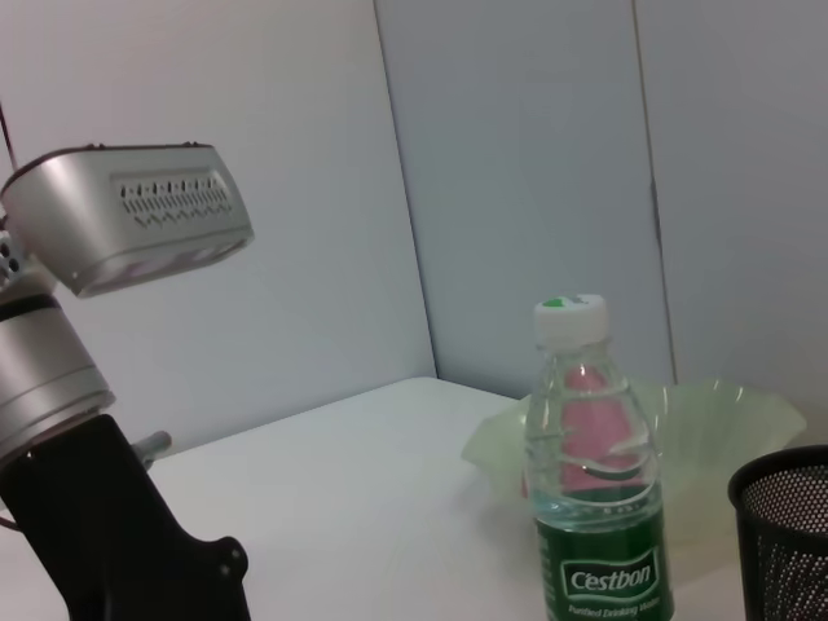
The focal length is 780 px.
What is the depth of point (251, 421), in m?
0.892
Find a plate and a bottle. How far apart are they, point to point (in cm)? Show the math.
Plate: pixel (725, 427), depth: about 56.8 cm
Bottle: pixel (595, 505), depth: about 34.6 cm
Gap across the image: about 14.1 cm
Depth gap = 56.8 - 34.6 = 22.2 cm
Straight-line distance = sqrt(gap across the image^2 + depth gap^2) = sqrt(14.1^2 + 22.2^2) = 26.3 cm
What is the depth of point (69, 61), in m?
0.759
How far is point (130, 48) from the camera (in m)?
0.786
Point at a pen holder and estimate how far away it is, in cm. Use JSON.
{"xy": [782, 531], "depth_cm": 27.9}
